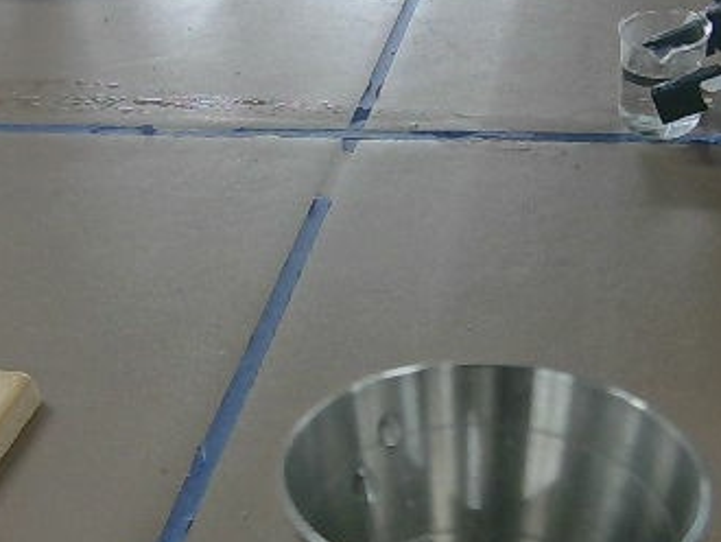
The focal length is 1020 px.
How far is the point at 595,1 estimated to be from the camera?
0.737 m

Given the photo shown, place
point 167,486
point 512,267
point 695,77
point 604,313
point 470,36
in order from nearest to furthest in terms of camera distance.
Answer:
1. point 167,486
2. point 604,313
3. point 512,267
4. point 695,77
5. point 470,36

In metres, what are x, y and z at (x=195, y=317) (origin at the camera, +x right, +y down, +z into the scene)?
(-0.079, 0.022, 0.491)

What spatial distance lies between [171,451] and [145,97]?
335 mm

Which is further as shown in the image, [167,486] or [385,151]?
[385,151]

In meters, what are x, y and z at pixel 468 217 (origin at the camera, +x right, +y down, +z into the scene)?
(0.057, -0.028, 0.532)

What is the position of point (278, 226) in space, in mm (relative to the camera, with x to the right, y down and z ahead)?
(-44, -24, 547)

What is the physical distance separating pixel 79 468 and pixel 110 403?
0.038 meters

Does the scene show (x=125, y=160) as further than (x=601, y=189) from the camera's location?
Yes

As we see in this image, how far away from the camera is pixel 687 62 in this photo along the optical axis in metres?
0.545

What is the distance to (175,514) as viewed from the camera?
395mm

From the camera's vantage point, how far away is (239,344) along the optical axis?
18.60 inches

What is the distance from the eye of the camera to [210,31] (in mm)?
770

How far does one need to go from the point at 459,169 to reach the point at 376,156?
52 mm

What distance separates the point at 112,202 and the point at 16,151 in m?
0.103

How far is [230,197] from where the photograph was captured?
57.5cm

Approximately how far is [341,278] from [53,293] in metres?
0.147

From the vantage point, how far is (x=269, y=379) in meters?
0.451

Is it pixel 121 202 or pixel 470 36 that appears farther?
pixel 470 36

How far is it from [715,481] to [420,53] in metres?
0.406

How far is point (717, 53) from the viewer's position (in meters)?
0.558

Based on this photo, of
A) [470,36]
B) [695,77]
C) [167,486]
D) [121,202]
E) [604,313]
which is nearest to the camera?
[167,486]

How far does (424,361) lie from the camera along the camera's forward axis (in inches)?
17.63
